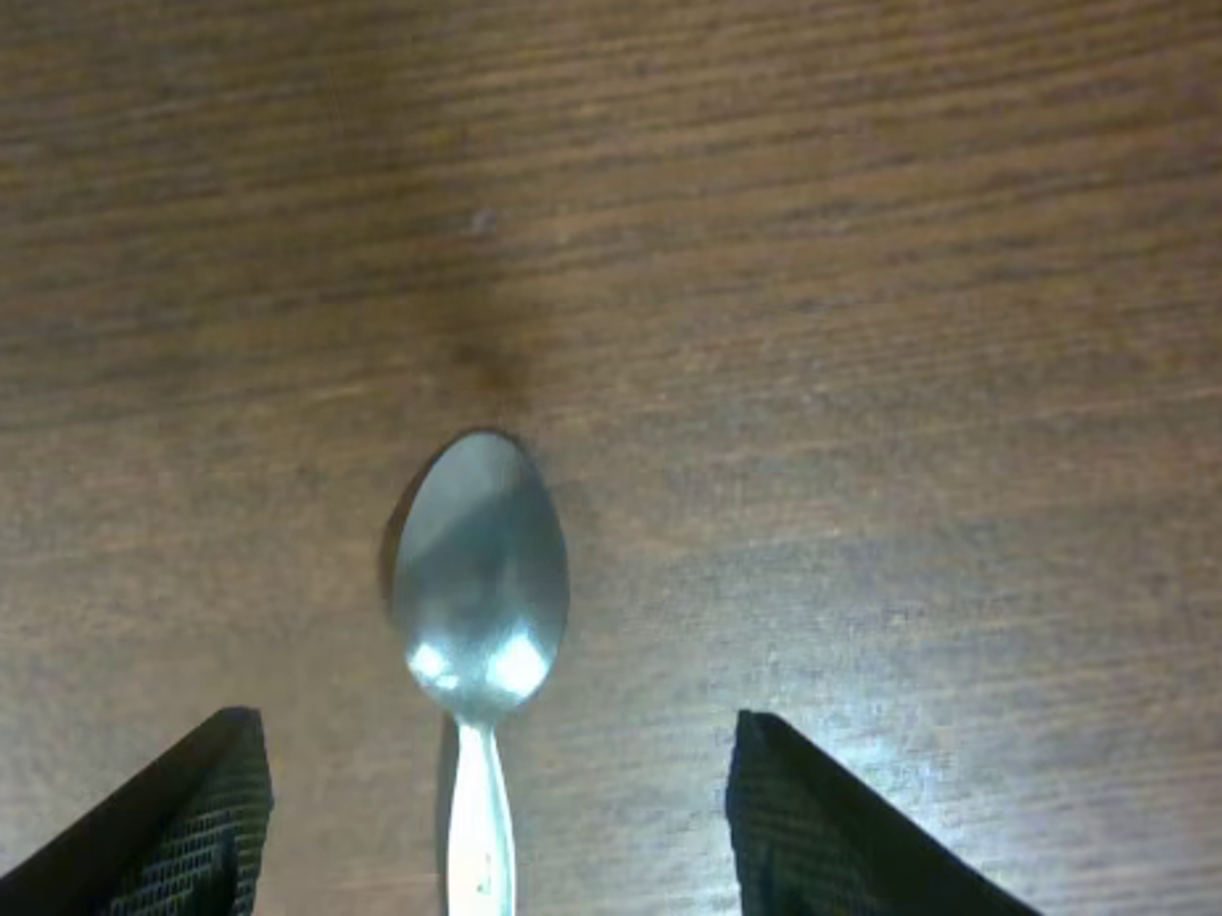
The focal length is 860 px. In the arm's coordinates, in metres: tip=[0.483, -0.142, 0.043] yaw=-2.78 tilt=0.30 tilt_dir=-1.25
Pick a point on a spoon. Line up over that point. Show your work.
Spoon: pixel (481, 547)
Going straight down, the gripper lands at: (486, 623)
Error right in the picture ≈ -0.001 m
Error up in the picture ≈ 0.012 m
Picture right, in the arm's axes = (cos(yaw), sin(yaw)) = (cos(-2.78), sin(-2.78)) = (-0.935, -0.354)
Picture up, in the arm's axes = (-sin(yaw), cos(yaw)) = (0.354, -0.935)
Move = error right × picture right + error up × picture up = -0.001 × (-0.935, -0.354) + 0.012 × (0.354, -0.935) = (0.005, -0.011) m
New position = tip + move = (0.483, -0.142) + (0.005, -0.011) = (0.488, -0.153) m
Length of the move = √(0.005² + (-0.011)²) = 0.012 m
Lined up already (within 0.02 m)? 0.012 < 0.02, so yes
